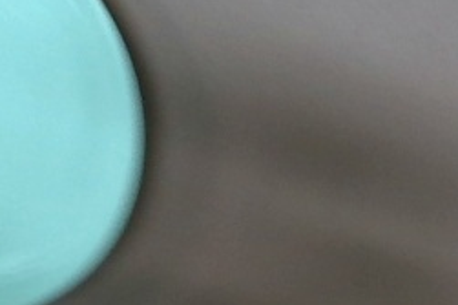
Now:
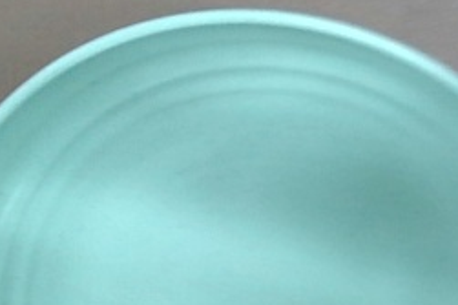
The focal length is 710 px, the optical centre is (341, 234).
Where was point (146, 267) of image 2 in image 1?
out of view
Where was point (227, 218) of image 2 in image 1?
out of view
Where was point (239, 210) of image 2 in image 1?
out of view
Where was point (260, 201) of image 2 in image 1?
out of view
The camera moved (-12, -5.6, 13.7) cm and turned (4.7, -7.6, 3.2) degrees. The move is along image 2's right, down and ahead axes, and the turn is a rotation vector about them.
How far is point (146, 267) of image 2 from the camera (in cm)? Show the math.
Same point in image 1: out of view, so can't triangulate
Depth ≈ 21.1 cm
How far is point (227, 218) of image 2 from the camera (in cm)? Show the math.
Same point in image 1: out of view, so can't triangulate
Depth ≈ 20.4 cm
